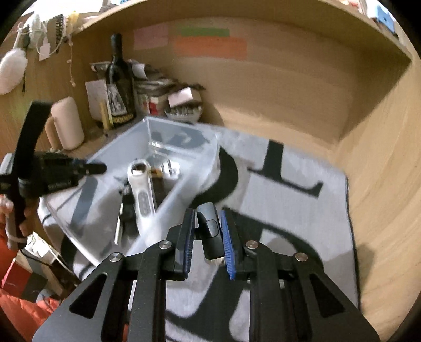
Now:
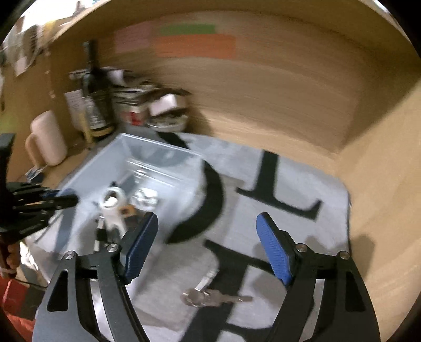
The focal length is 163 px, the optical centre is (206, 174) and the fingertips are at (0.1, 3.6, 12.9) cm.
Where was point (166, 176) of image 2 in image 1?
[186, 155]
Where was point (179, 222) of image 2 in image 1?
[199, 192]
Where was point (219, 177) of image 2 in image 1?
[232, 159]
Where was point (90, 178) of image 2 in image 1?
[112, 156]
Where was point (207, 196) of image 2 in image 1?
[221, 173]
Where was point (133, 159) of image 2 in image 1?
[154, 141]
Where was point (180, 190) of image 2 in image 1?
[199, 166]
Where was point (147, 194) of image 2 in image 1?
[171, 166]
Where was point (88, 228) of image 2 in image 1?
[110, 199]
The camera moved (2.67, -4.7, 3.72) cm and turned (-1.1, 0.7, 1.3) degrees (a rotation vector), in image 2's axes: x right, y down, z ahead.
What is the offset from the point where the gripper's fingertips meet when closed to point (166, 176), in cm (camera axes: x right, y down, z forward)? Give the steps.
Match in image 1: (186, 155)
Lens distortion: small
Corrected for the turn = (186, 155) rotated by (1.1, -0.7, -1.3) degrees = (183, 152)
Shift in y = 152 - 176 = -24 px
Pixels from centre = 152 - 174 = -22 px
Depth = (focal length * move down - pixels from centre * move ahead) / shift = (163 * (-4.7) - (-22) * 3.72) / (-24) = (-766.1 - (-81.84)) / (-24) = -684.26 / (-24) = 28.5 cm
Right of the camera = (x - centre x) * depth / focal length = (166 - 206) * 28.5 / 163 = -7.0 cm
Down from the camera = (y - centre y) * depth / focal length = (176 - 174) * 28.5 / 163 = 0.3 cm
From the fingertips = (right, down, depth) - fingertips = (-7.0, 0.3, 28.5) - (0.1, 3.6, 12.9) = (-7.1, -3.3, 15.6) cm
Would closing now pinch that exact spot? no
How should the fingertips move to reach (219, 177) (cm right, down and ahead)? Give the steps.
Match in image 1: (232, 159)
Lens distortion: small
Corrected for the turn = (232, 159) rotated by (1.1, -0.7, -1.3) degrees = (230, 155)
Shift in y = 155 - 177 = -22 px
Pixels from centre = 155 - 174 = -19 px
Depth = (focal length * move down - pixels from centre * move ahead) / shift = (163 * (-4.7) - (-19) * 3.72) / (-22) = (-766.1 - (-70.68)) / (-22) = -695.42 / (-22) = 31.6 cm
Right of the camera: about 2.7 cm
Down from the camera: about 0.5 cm
From the fingertips = (right, down, depth) - fingertips = (2.7, 0.5, 31.6) - (0.1, 3.6, 12.9) = (2.6, -3.1, 18.7) cm
Would closing now pinch that exact spot? no
